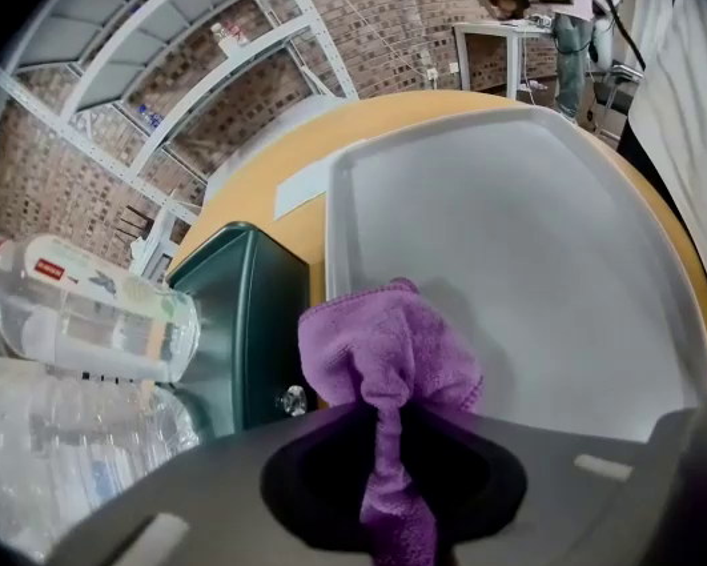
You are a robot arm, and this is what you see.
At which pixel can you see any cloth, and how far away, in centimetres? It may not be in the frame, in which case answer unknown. (392,358), 9 centimeters
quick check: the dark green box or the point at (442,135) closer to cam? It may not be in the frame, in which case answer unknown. It's the dark green box.
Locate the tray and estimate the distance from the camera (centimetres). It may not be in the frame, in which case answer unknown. (525,259), 11 centimeters
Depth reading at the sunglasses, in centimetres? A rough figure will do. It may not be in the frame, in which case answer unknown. unknown
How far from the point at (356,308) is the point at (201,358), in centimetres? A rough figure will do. The distance is about 11 centimeters.
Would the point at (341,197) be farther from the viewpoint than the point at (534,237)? Yes.
